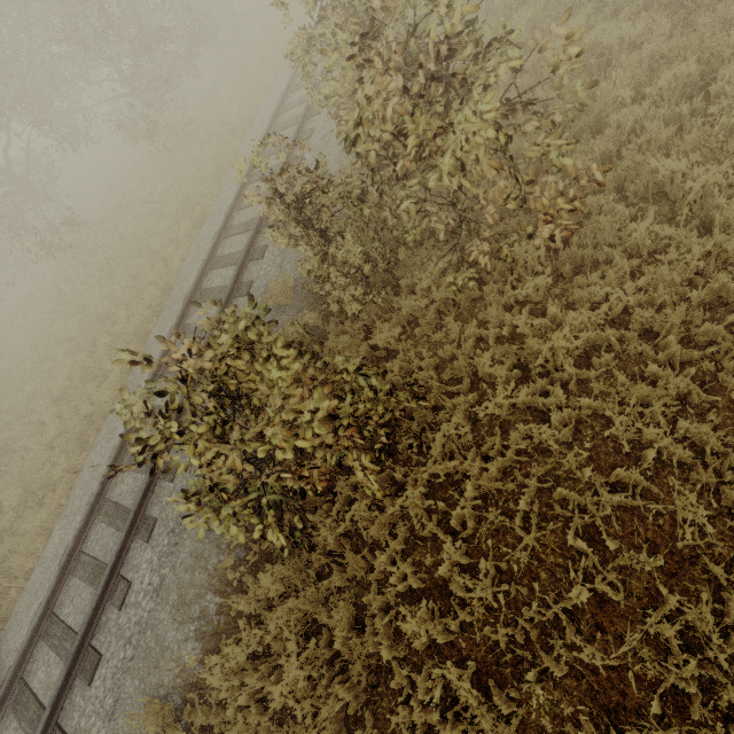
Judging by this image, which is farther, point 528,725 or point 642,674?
point 528,725

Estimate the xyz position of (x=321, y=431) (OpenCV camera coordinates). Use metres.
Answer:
(-0.46, 0.66, 3.73)

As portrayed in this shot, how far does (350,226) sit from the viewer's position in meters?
5.54

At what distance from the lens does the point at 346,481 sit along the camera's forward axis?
18.3 feet

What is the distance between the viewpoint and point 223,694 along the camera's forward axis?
4816mm

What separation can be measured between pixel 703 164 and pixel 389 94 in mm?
4424

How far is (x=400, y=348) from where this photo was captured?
6117 mm

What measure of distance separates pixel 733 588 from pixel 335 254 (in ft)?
19.5

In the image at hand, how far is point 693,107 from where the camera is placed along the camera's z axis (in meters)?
5.54

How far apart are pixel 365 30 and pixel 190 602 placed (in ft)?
31.4

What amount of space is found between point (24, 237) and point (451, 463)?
19.2 meters

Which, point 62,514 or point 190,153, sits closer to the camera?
point 62,514

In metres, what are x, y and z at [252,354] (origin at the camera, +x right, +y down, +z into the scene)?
(-1.36, -0.14, 4.36)

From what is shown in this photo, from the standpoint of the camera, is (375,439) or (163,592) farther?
(163,592)

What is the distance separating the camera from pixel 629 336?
4652mm

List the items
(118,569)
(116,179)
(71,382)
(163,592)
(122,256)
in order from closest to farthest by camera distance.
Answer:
(163,592), (118,569), (71,382), (122,256), (116,179)

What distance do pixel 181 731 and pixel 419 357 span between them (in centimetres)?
637

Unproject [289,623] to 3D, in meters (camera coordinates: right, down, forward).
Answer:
(-0.99, 3.29, 4.71)

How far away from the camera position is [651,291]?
464 cm

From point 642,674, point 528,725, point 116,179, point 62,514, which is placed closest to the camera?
point 642,674

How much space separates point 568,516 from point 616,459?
0.88m

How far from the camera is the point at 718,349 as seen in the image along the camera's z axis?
4297 millimetres

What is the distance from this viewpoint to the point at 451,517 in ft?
15.1
